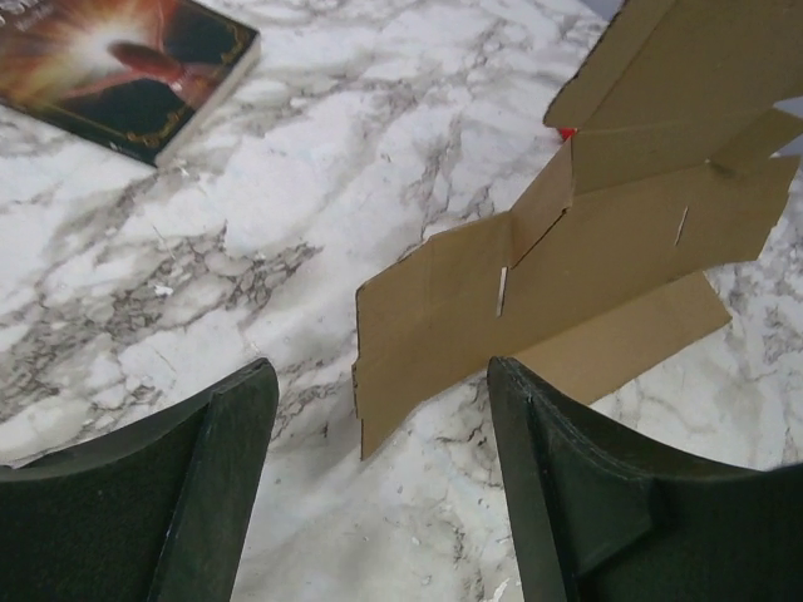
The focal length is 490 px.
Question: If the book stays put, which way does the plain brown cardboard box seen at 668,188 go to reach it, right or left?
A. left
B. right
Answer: A. left

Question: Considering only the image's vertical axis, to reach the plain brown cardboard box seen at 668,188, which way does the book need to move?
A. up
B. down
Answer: B. down

